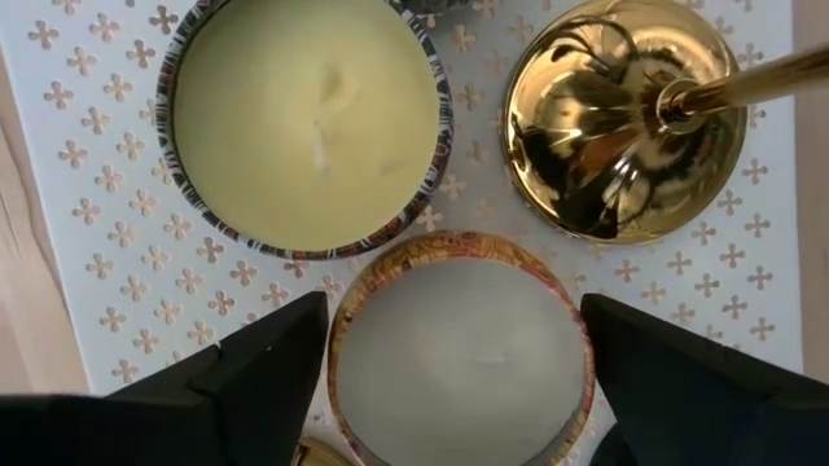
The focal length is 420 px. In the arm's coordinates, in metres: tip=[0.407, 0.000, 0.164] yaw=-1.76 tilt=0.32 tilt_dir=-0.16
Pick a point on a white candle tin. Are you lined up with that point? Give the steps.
White candle tin: pixel (460, 344)
Where the gripper would land: (456, 310)
Gap right in the picture ≈ -0.001 m
Gap up in the picture ≈ -0.004 m
Picture right, in the arm's axes = (cos(yaw), sin(yaw)) = (cos(-1.76), sin(-1.76)) = (-0.188, -0.982)
Picture up, in the arm's axes = (-sin(yaw), cos(yaw)) = (0.982, -0.188)
Move = gap right * picture right + gap up * picture up = -0.001 * (-0.188, -0.982) + (-0.004) * (0.982, -0.188) = (-0.004, 0.002) m
New position = tip + move = (0.407, 0.000) + (-0.004, 0.002) = (0.403, 0.002) m
Length of the move = sqrt((-0.004)^2 + 0.002^2) = 0.004 m
Lined up (within 0.02 m)? 0.004 < 0.02, so yes
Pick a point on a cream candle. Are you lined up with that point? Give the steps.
Cream candle: pixel (305, 117)
Where the gripper would land: (456, 310)
Gap right in the picture ≈ -0.033 m
Gap up in the picture ≈ 0.045 m
Picture right, in the arm's axes = (cos(yaw), sin(yaw)) = (cos(-1.76), sin(-1.76)) = (-0.188, -0.982)
Picture up, in the arm's axes = (-sin(yaw), cos(yaw)) = (0.982, -0.188)
Move = gap right * picture right + gap up * picture up = -0.033 * (-0.188, -0.982) + 0.045 * (0.982, -0.188) = (0.050, 0.024) m
New position = tip + move = (0.407, 0.000) + (0.050, 0.024) = (0.457, 0.024) m
Length of the move = sqrt(0.050^2 + 0.024^2) = 0.055 m
Lined up (within 0.02 m)? 0.055 >= 0.02, so no
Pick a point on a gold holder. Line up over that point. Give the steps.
Gold holder: pixel (623, 123)
Where the gripper would land: (456, 310)
Gap right in the picture ≈ 0.041 m
Gap up in the picture ≈ 0.048 m
Picture right, in the arm's axes = (cos(yaw), sin(yaw)) = (cos(-1.76), sin(-1.76)) = (-0.188, -0.982)
Picture up, in the arm's axes = (-sin(yaw), cos(yaw)) = (0.982, -0.188)
Move = gap right * picture right + gap up * picture up = 0.041 * (-0.188, -0.982) + 0.048 * (0.982, -0.188) = (0.039, -0.049) m
New position = tip + move = (0.407, 0.000) + (0.039, -0.049) = (0.446, -0.049) m
Length of the move = sqrt(0.039^2 + (-0.049)^2) = 0.063 m
Already lined up (within 0.02 m)? 0.063 >= 0.02, so no
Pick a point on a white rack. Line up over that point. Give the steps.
White rack: pixel (91, 247)
Where the gripper would land: (456, 310)
Gap right in the picture ≈ -0.105 m
Gap up in the picture ≈ 0.017 m
Picture right, in the arm's axes = (cos(yaw), sin(yaw)) = (cos(-1.76), sin(-1.76)) = (-0.188, -0.982)
Picture up, in the arm's axes = (-sin(yaw), cos(yaw)) = (0.982, -0.188)
Move = gap right * picture right + gap up * picture up = -0.105 * (-0.188, -0.982) + 0.017 * (0.982, -0.188) = (0.036, 0.100) m
New position = tip + move = (0.407, 0.000) + (0.036, 0.100) = (0.443, 0.100) m
Length of the move = sqrt(0.036^2 + 0.100^2) = 0.106 m
Already lined up (within 0.02 m)? 0.106 >= 0.02, so no
